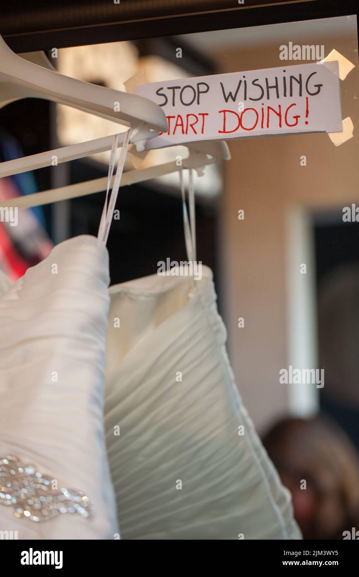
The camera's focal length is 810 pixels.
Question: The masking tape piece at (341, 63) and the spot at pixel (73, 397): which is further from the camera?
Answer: masking tape piece at (341, 63)

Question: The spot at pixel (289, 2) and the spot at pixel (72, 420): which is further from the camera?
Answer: spot at pixel (289, 2)

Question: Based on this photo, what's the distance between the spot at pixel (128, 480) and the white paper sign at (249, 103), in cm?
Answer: 40.2

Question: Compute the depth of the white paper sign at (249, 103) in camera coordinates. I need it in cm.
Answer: 82.1

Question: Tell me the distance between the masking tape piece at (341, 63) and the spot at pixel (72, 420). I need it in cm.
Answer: 49.4

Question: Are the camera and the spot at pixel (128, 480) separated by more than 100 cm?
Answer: no

